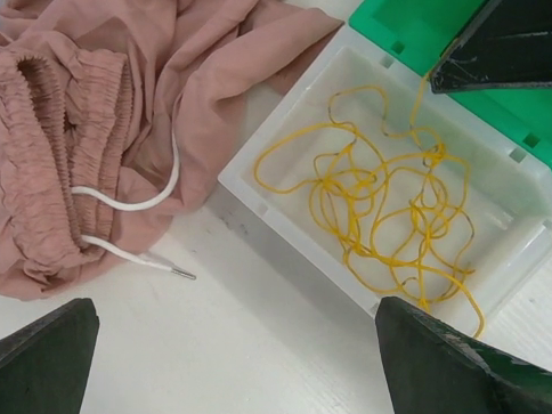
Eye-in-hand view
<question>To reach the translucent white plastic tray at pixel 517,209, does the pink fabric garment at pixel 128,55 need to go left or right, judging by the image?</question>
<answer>right</answer>
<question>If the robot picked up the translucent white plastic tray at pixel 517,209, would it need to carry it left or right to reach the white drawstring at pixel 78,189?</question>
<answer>left</answer>
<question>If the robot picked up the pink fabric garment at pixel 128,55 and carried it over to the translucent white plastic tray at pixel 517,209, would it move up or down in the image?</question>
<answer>down</answer>
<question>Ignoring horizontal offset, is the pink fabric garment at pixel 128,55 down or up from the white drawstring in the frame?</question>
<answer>up</answer>
